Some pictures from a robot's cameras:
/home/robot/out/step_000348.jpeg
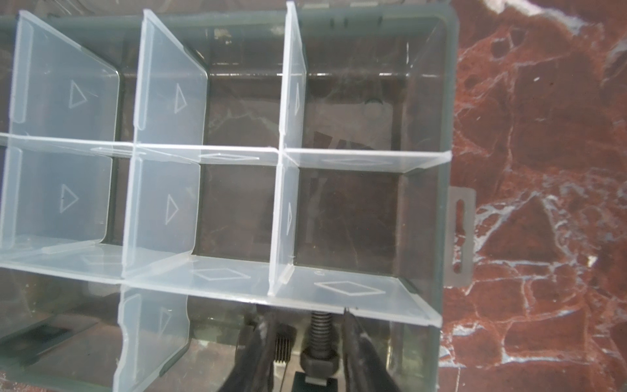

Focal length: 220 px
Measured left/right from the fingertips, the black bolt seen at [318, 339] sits 1.0 cm right.
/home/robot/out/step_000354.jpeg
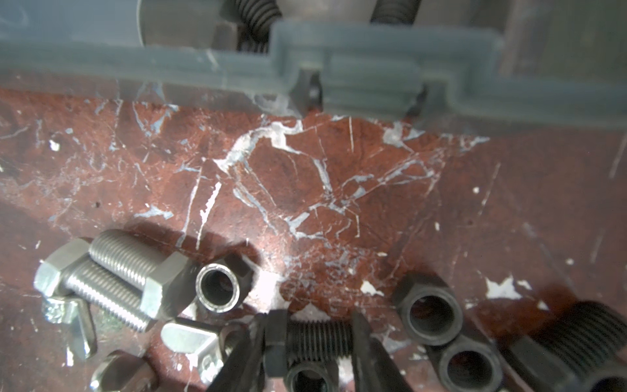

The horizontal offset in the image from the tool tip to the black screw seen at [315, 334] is 0.5 cm right.
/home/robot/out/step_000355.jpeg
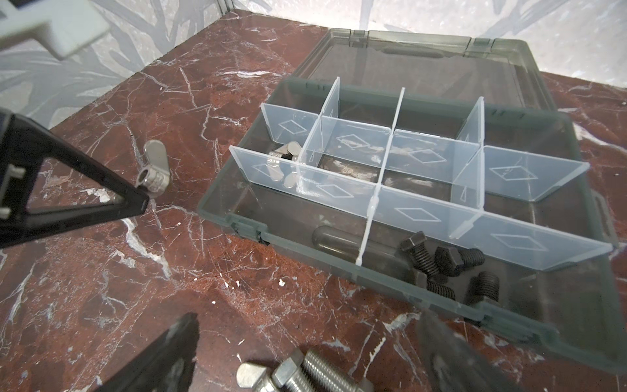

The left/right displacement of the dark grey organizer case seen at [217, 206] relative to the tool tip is 8.6 cm left.
